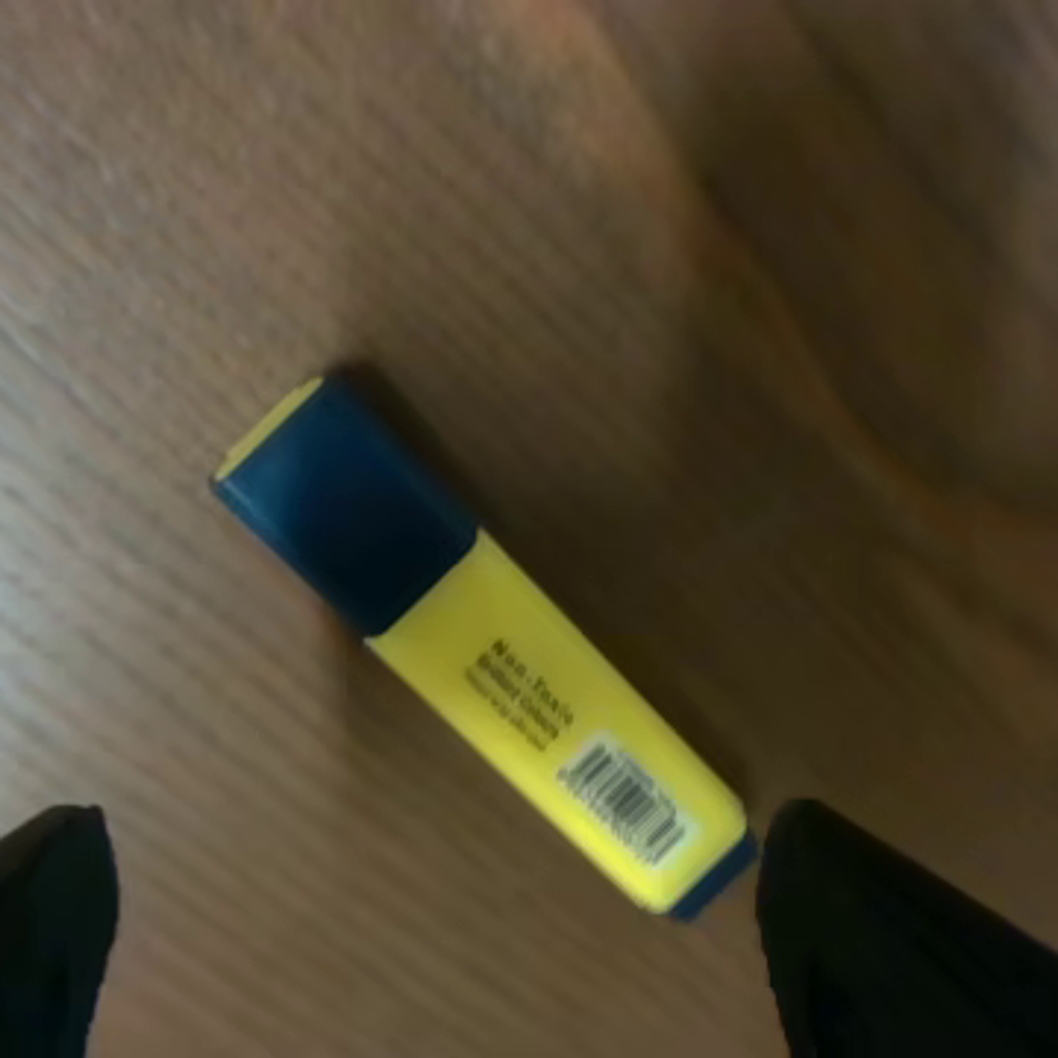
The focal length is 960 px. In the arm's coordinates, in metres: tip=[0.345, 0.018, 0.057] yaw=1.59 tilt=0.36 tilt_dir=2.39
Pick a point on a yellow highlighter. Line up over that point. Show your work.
Yellow highlighter: pixel (486, 683)
Going straight down, the gripper lands at: (330, 667)
Offset right in the image ~ 0.022 m
Offset up in the image ~ 0.002 m
Image right, in the arm's axes = (cos(yaw), sin(yaw)) = (cos(1.59), sin(1.59)) = (-0.019, 1.000)
Image up, in the arm's axes = (-sin(yaw), cos(yaw)) = (-1.000, -0.019)
Move = offset right * image right + offset up * image up = 0.022 * (-0.019, 1.000) + 0.002 * (-1.000, -0.019) = (-0.002, 0.022) m
Goal = tip + move = (0.345, 0.018) + (-0.002, 0.022) = (0.343, 0.040) m
Length of the move = sqrt((-0.002)**2 + 0.022**2) = 0.022 m
Already lined up (within 0.02 m)? 0.022 >= 0.02, so no
